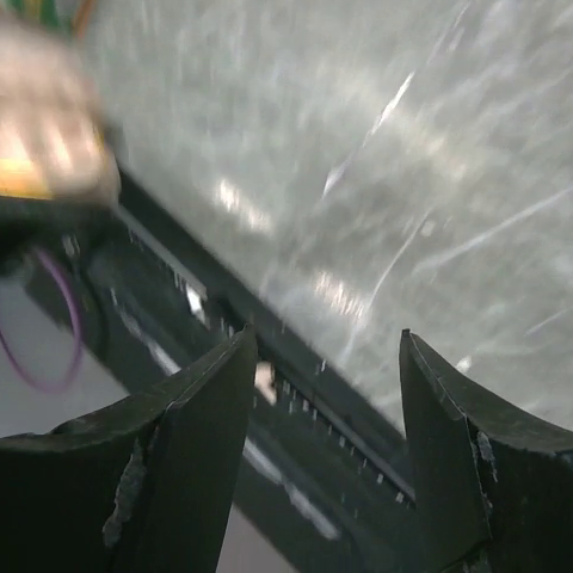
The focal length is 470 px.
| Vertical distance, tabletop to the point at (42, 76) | 9.8 inches |
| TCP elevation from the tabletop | 8.7 inches |
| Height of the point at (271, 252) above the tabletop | 0.0 inches |
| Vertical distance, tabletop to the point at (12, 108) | 9.8 inches |
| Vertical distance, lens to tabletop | 14.2 inches |
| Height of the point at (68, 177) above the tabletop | 9.4 inches |
